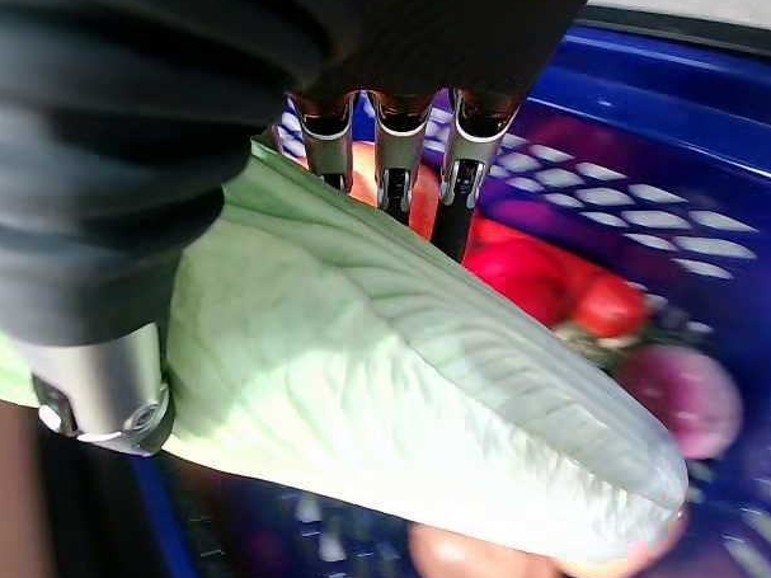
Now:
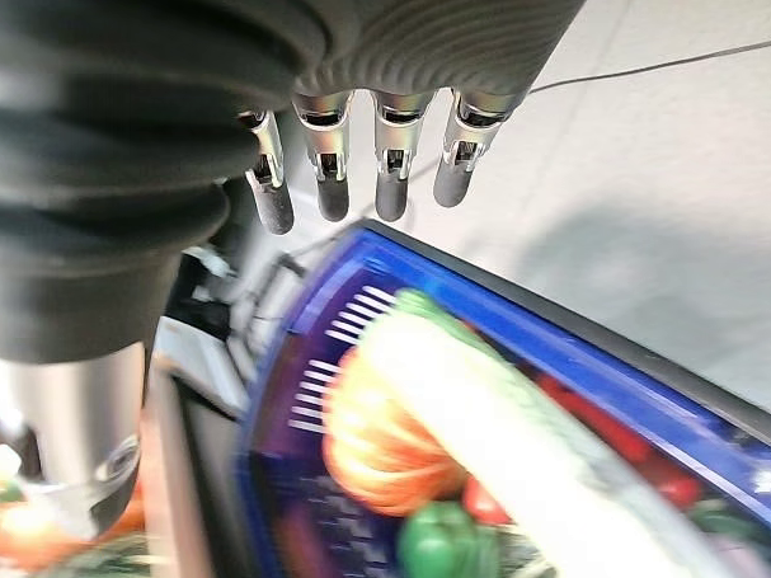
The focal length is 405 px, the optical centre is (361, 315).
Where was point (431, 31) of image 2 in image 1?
on the gripper
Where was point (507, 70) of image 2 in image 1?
on the gripper
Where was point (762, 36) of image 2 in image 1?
out of view
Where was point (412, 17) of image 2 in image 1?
on the gripper
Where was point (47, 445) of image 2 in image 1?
on the gripper
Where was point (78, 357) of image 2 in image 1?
on the gripper
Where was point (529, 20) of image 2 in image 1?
on the gripper
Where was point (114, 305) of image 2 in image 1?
on the gripper
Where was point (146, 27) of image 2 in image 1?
on the gripper
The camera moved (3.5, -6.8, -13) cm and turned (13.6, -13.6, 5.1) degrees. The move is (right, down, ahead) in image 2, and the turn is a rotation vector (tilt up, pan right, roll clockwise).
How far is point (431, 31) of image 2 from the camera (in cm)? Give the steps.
Same point in image 1: it moves with the camera, so can't triangulate
Depth: about 7.2 cm
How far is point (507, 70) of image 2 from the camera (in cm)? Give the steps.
Same point in image 1: it moves with the camera, so can't triangulate
Depth: about 8.8 cm
